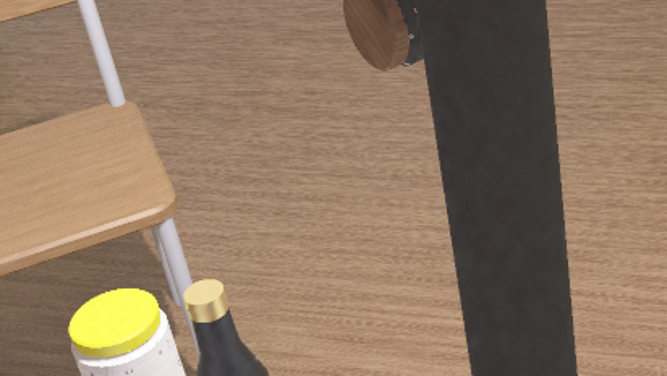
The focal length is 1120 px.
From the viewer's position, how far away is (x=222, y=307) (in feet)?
2.728

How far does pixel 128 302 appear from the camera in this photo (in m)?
0.974

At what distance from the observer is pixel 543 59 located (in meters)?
0.475

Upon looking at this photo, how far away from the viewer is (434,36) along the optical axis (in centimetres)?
46.7

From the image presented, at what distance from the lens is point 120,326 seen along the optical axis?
94.7 centimetres

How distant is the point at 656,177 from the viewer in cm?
234.7
